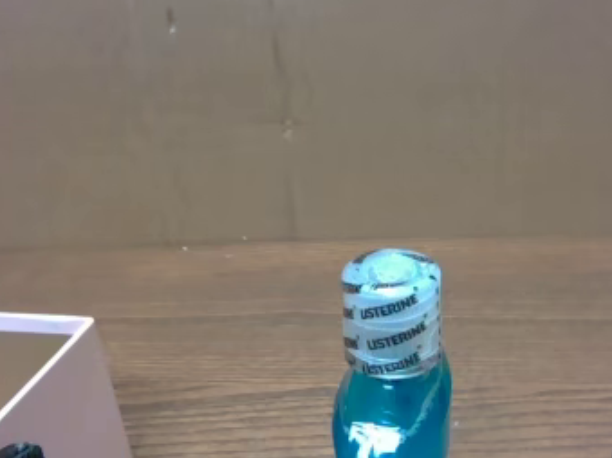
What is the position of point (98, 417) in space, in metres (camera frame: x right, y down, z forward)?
(-0.110, 0.101, 0.308)

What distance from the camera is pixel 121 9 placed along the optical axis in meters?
0.57

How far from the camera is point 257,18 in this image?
560 millimetres

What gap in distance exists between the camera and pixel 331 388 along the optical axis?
1.326 ft

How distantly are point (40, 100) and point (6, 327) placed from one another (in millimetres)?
360

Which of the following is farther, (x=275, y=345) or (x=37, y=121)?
(x=37, y=121)

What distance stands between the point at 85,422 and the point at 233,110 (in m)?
0.37

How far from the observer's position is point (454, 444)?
344 mm

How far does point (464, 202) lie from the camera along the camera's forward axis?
1.985ft

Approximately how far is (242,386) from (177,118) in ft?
1.01

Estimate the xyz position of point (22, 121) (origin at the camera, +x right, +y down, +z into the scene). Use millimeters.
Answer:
(-298, -112, 628)

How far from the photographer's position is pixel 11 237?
2.251ft

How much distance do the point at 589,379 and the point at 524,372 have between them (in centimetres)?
4.2

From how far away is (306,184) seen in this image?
0.62 meters

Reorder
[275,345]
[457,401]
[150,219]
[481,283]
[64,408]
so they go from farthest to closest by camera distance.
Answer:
1. [150,219]
2. [481,283]
3. [275,345]
4. [457,401]
5. [64,408]

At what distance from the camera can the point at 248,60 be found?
1.890 feet

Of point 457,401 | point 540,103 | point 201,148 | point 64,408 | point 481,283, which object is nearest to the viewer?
point 64,408

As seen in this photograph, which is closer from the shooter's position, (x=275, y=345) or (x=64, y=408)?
(x=64, y=408)

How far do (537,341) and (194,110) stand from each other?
1.280 feet

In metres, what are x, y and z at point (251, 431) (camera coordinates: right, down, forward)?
(-0.035, 0.131, 0.371)

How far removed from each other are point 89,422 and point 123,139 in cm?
38.5

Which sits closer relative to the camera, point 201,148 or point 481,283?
point 481,283

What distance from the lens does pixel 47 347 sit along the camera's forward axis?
12.89 inches
